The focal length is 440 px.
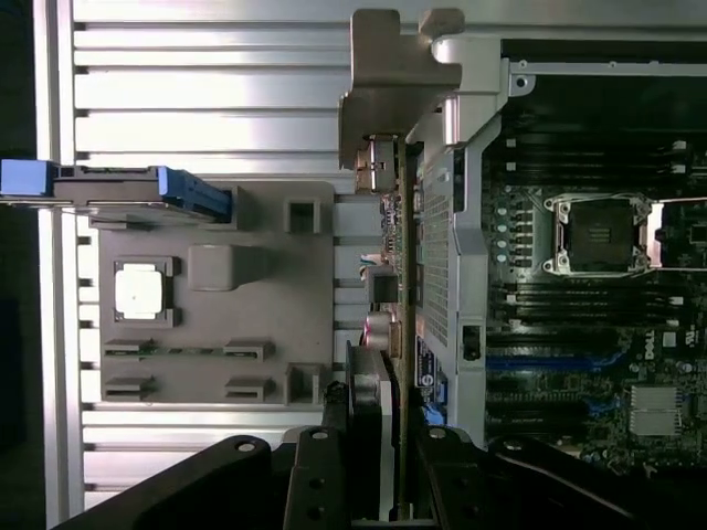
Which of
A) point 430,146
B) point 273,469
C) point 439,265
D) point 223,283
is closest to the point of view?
point 273,469

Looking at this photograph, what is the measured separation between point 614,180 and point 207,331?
1.295 ft

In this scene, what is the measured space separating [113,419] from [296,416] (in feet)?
0.580

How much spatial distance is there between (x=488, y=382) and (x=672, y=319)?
17.1 cm

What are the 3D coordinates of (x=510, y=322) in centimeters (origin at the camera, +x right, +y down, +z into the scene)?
(13.9, 4.6, 38.1)

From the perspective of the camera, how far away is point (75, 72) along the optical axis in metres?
0.405

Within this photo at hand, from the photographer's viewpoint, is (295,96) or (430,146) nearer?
(430,146)

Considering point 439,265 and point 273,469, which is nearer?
point 273,469

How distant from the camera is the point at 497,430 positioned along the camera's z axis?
395mm

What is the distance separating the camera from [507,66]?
0.778ft

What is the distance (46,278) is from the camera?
406 millimetres

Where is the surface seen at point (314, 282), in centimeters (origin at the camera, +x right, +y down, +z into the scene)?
(-3.5, 1.1, 40.4)

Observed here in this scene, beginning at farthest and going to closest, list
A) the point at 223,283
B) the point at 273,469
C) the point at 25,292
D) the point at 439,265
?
the point at 25,292
the point at 439,265
the point at 223,283
the point at 273,469

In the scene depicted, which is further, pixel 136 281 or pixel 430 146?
pixel 136 281

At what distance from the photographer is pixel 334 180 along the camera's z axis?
405 millimetres

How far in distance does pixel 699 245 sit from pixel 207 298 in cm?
45.1

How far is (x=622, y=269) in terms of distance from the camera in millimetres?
387

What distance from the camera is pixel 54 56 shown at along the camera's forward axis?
401mm

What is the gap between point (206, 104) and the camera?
0.403 metres

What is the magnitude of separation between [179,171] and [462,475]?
0.749 ft

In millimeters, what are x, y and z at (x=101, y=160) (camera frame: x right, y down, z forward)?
(-238, -103, 407)

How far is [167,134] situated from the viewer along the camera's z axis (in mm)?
405

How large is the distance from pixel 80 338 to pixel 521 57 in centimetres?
43.4
